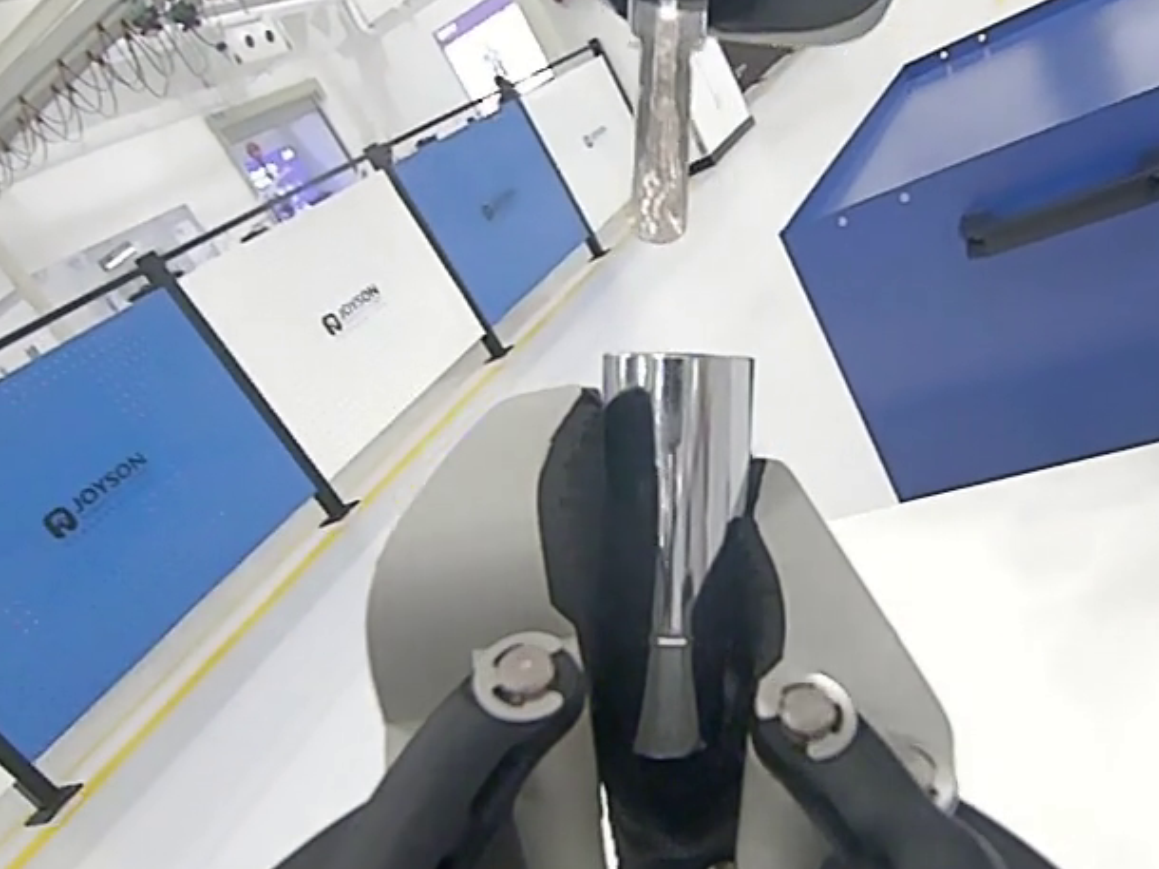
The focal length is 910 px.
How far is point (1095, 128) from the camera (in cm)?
59.0
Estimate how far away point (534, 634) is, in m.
0.09
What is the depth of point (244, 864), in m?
1.87
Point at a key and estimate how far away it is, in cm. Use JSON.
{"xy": [664, 134], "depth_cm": 12.6}
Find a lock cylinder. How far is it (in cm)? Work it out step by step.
Location: (694, 455)
Opposite edges: (678, 354), (678, 757)
Size in the image = 757 - 354 = 403 px
Physical size ≈ 4.9 cm
Depth = focal length · physical size / size in the image = 910 · 4.9 / 403 = 11.1 cm
